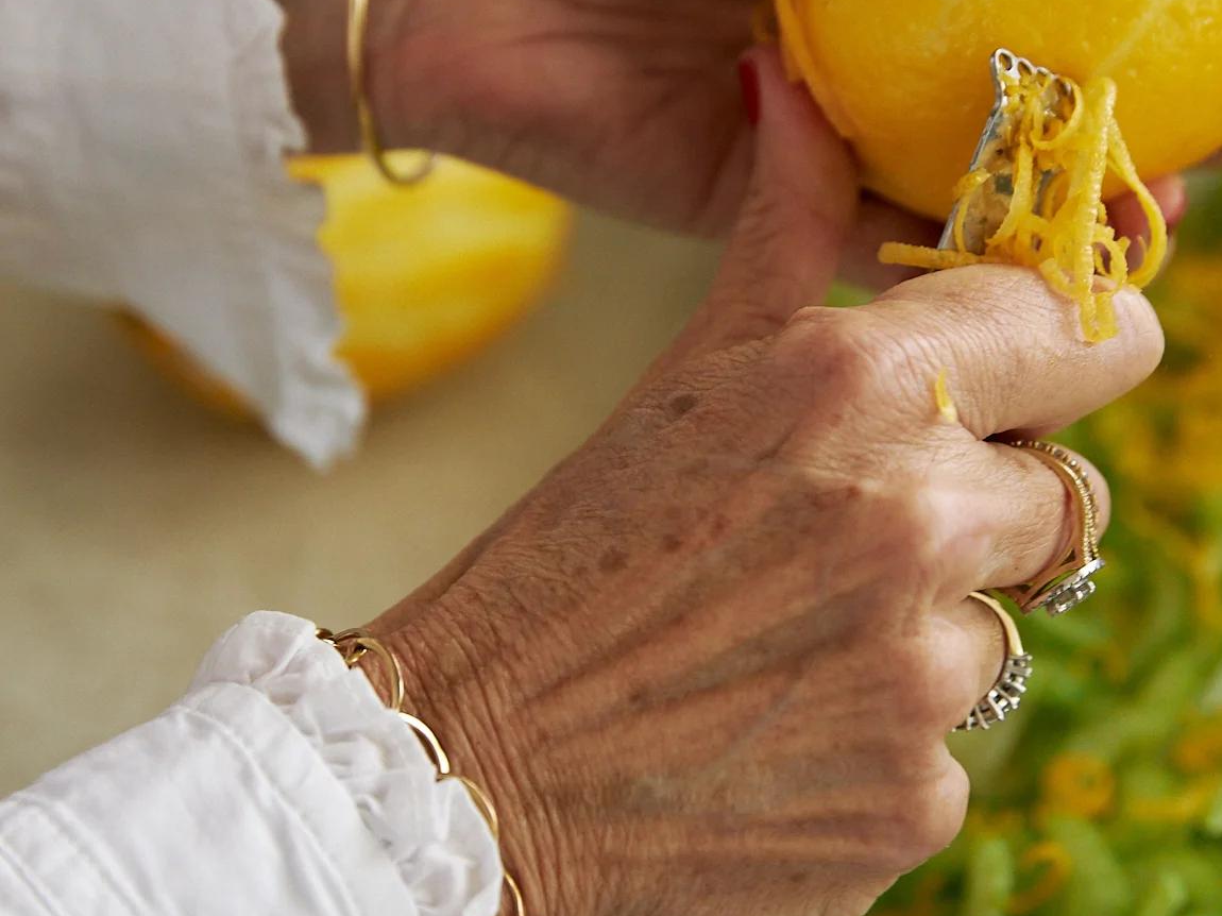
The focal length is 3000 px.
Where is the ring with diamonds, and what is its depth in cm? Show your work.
Pixel: (1082, 549)
Edge pixels: (1059, 615), (1070, 452)
Span in pixels = sqrt((1070 - 1059)^2 + (615 - 452)^2) = 163 px
Physical span ≈ 2.2 cm
Depth = focal length * physical span / span in pixels = 3000 * 2.2 / 163 = 40.5 cm
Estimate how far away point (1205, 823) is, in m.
0.494
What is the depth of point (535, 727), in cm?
38.4
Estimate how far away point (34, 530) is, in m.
0.579
